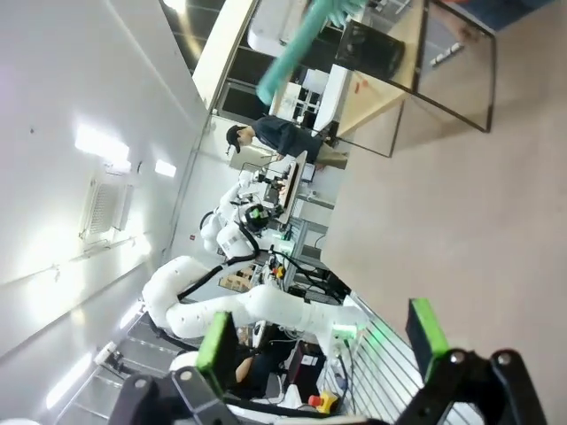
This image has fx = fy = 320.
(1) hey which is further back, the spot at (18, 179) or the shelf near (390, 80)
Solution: the spot at (18, 179)
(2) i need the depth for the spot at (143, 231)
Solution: approximately 13.1ft
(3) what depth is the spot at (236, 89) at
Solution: approximately 17.8ft
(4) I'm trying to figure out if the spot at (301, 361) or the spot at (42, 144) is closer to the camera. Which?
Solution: the spot at (42, 144)
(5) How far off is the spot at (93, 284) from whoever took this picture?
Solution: approximately 9.2ft
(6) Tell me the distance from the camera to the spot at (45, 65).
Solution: approximately 4.5ft
